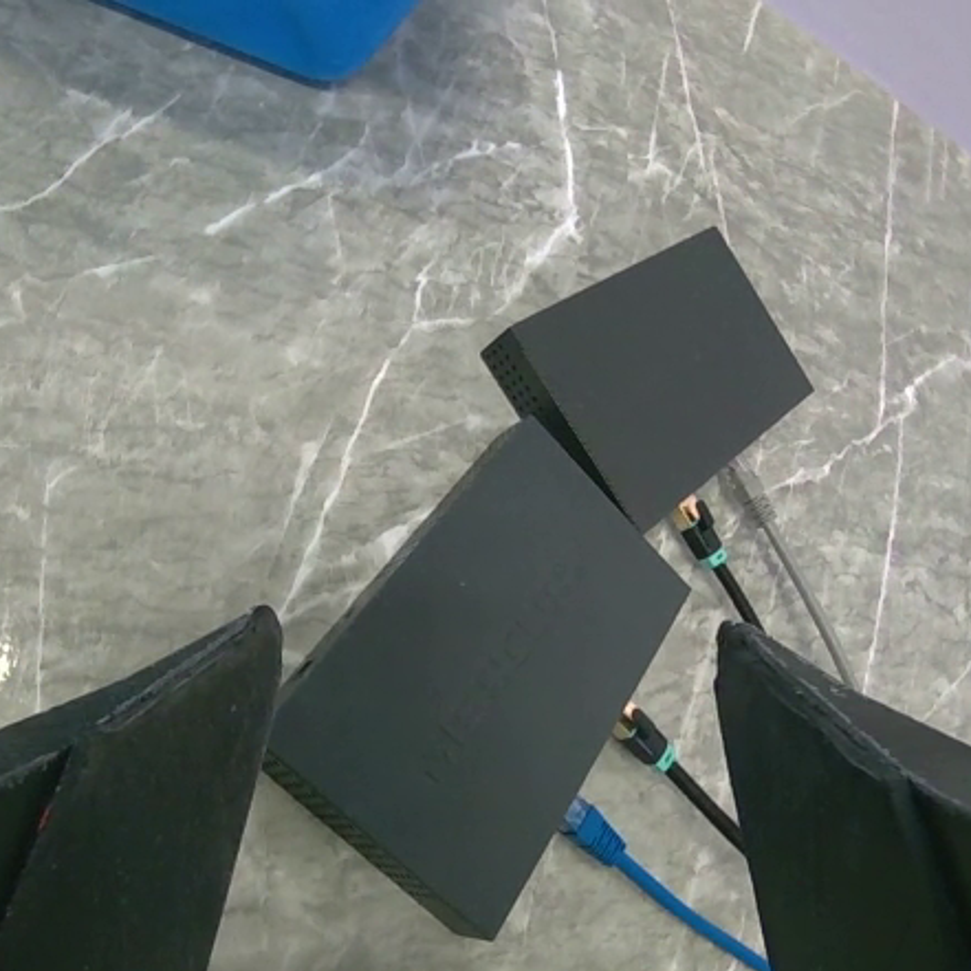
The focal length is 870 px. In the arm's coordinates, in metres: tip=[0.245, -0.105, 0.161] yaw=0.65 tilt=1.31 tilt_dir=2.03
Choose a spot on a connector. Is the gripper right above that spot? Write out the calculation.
Connector: pixel (692, 518)
Where the gripper would land: (237, 734)
Offset right in the picture ≈ 0.180 m
Offset up in the picture ≈ 0.107 m
Picture right, in the arm's axes = (cos(yaw), sin(yaw)) = (cos(0.65), sin(0.65)) = (0.796, 0.605)
Picture up, in the arm's axes = (-sin(yaw), cos(yaw)) = (-0.605, 0.796)
Move = offset right * picture right + offset up * picture up = 0.180 * (0.796, 0.605) + 0.107 * (-0.605, 0.796) = (0.079, 0.194) m
Goal = tip + move = (0.245, -0.105) + (0.079, 0.194) = (0.324, 0.089) m
Distance to move = sqrt(0.079^2 + 0.194^2) = 0.209 m
Lined up (within 0.02 m)? 0.209 >= 0.02, so no
